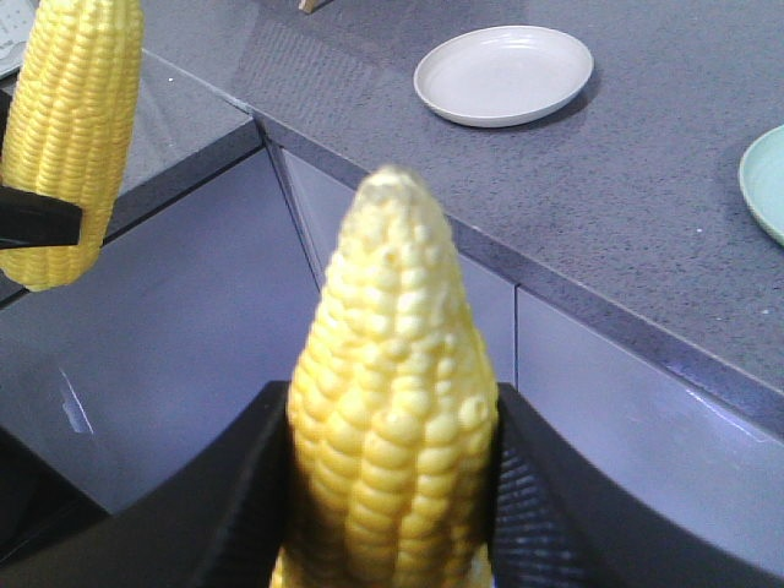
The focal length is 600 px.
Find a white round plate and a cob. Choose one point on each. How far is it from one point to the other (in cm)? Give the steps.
White round plate: pixel (499, 76), depth ≈ 75.0 cm
Cob: pixel (393, 417), depth ≈ 9.0 cm
Offset in the image plane ≈ 30.0 cm
Depth offset = 75.0 − 9.0 = 66.0 cm
Straight-line distance = √(offset in the image plane² + depth offset²) = √(30.0² + 66.0²) = 72.5 cm
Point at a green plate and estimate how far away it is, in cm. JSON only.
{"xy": [761, 174], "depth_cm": 52.8}
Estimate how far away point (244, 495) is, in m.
0.08
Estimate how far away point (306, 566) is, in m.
0.10
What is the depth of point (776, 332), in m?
0.46
